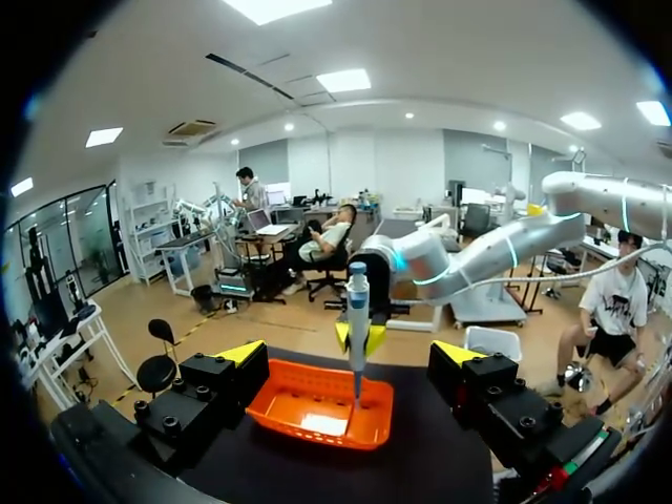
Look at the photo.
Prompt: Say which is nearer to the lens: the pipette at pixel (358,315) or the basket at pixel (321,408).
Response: Of the two, the pipette at pixel (358,315) and the basket at pixel (321,408), the one nearest the camera is the pipette.

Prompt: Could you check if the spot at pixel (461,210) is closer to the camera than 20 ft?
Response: yes

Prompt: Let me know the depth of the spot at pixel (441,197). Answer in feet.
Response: Relative to the camera, the spot at pixel (441,197) sits at a depth of 15.1 ft.

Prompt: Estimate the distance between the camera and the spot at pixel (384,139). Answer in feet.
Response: From the viewpoint of this photo, the spot at pixel (384,139) is 14.4 ft away.

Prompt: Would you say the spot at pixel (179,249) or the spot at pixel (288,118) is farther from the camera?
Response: Between the spot at pixel (288,118) and the spot at pixel (179,249), the one that lies farther from the camera is the spot at pixel (288,118).

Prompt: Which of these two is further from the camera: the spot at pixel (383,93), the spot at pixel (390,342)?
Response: Comparing the spot at pixel (383,93) with the spot at pixel (390,342), the object at greater depth is the spot at pixel (383,93).

